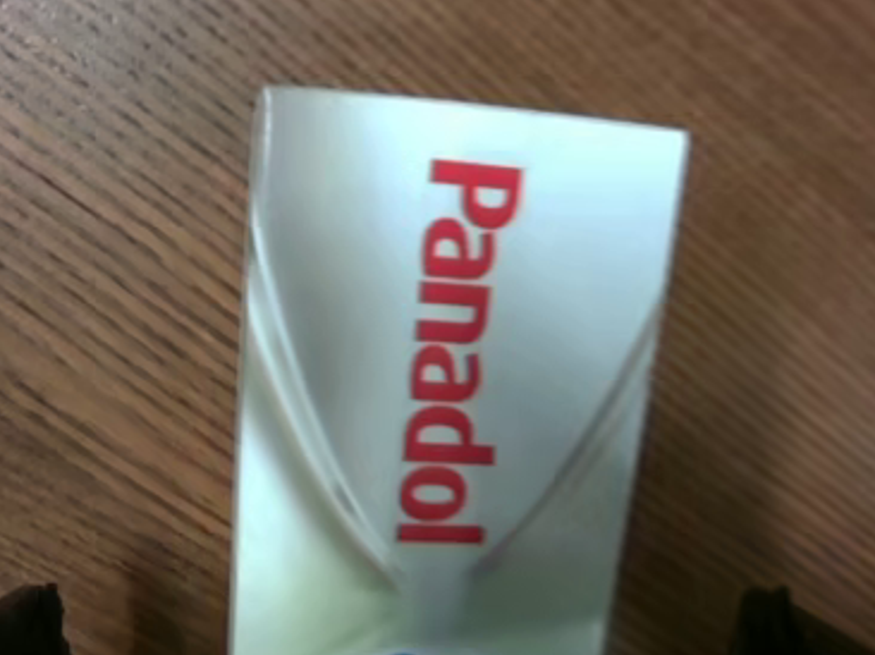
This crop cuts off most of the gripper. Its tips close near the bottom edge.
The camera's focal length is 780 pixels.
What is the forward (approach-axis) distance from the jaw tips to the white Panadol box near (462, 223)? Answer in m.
The white Panadol box near (462, 223) is 0.018 m ahead.
